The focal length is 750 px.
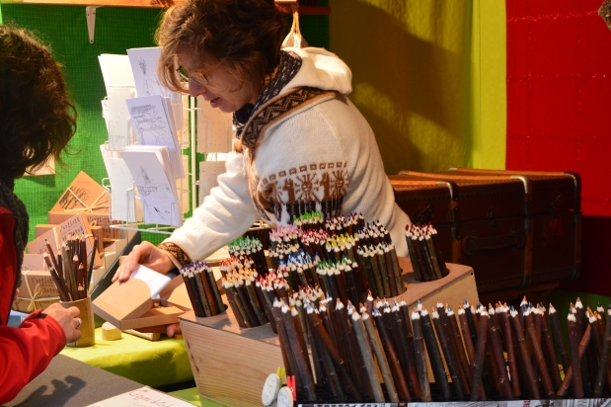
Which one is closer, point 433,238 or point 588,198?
point 433,238

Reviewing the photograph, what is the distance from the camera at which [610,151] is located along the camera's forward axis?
3627 millimetres

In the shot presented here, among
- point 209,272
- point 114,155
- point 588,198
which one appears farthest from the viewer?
point 588,198

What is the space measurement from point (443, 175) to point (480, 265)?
1.71 feet

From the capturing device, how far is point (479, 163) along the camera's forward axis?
428cm

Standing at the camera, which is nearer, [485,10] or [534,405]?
[534,405]

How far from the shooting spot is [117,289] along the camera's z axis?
2184mm

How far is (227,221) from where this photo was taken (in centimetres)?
243

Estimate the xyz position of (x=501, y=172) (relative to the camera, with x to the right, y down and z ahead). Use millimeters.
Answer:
(954, -152, 3696)

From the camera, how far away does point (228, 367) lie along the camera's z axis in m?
1.47

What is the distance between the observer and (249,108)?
2114 mm

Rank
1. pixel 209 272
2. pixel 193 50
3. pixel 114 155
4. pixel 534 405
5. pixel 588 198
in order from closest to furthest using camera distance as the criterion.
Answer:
pixel 534 405 < pixel 209 272 < pixel 193 50 < pixel 114 155 < pixel 588 198

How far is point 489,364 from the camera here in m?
1.21

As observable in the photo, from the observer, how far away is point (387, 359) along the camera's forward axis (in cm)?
118

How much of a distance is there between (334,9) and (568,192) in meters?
1.52

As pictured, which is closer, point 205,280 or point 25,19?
point 205,280

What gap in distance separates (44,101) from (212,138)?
1451 mm

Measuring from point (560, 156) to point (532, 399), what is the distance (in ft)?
9.38

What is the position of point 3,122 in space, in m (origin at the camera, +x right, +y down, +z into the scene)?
(-0.52, -0.14, 1.29)

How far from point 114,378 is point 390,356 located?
25.9 inches

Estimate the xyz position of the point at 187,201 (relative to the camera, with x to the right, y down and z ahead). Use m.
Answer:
(-0.43, -0.01, 2.71)

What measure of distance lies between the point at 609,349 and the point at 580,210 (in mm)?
2554

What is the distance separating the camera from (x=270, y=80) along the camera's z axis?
204 cm
